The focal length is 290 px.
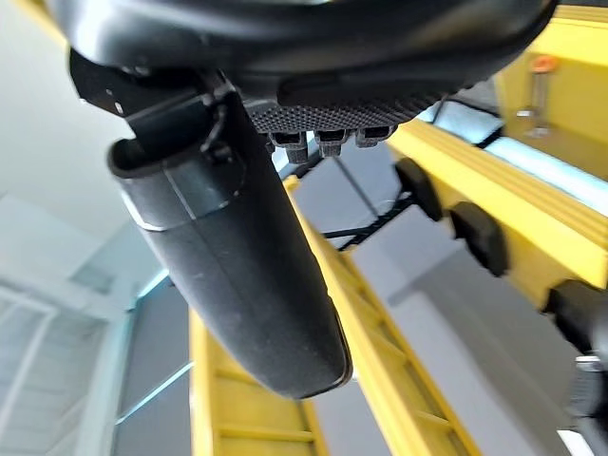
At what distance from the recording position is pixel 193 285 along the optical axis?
65mm

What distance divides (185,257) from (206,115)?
29 millimetres

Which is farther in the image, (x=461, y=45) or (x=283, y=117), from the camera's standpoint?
(x=283, y=117)

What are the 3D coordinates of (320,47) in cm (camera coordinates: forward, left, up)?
(4.7, -0.3, 3.1)

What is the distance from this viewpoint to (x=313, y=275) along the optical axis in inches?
2.93

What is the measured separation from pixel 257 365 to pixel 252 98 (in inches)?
2.60

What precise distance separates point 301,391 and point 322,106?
7.7cm

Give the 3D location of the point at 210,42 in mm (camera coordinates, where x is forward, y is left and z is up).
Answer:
(45, 15, 30)

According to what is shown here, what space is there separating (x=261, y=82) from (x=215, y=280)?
41 millimetres

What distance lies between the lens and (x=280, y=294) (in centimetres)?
6.9

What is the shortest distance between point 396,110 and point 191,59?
0.044 metres

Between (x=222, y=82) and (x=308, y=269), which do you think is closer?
(x=222, y=82)

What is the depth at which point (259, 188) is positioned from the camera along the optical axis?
0.062m

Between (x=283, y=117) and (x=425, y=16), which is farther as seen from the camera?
(x=283, y=117)

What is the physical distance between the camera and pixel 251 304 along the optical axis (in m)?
0.068

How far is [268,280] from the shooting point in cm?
6.6

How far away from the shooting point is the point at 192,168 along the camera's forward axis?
0.053m

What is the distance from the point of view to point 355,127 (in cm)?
8.4

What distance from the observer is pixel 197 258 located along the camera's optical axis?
0.200 ft

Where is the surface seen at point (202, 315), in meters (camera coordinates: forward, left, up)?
(0.071, 0.025, -0.020)
